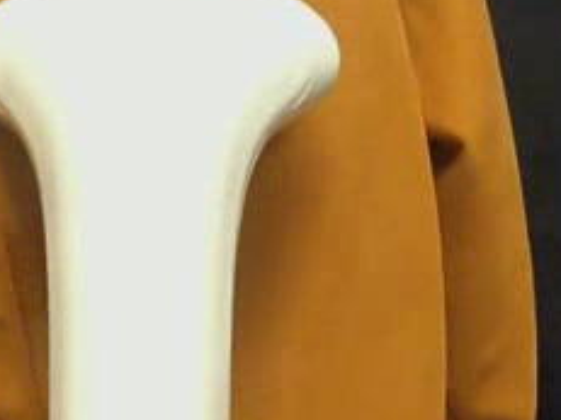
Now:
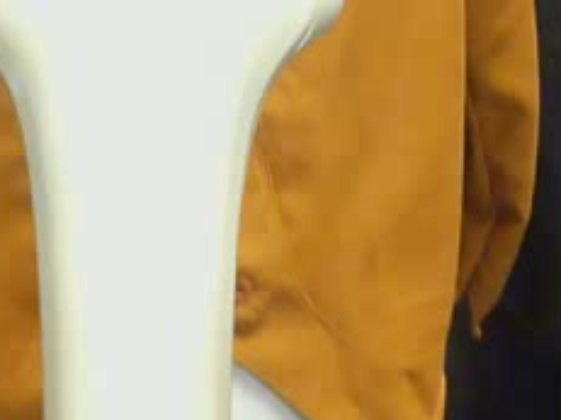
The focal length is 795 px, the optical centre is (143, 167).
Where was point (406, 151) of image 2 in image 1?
out of view
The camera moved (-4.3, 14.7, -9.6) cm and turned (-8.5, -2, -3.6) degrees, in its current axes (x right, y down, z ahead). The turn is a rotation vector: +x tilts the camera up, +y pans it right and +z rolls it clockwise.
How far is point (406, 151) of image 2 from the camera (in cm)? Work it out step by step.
In image 1: out of view, so can't triangulate
Depth by eye ≈ 40.9 cm
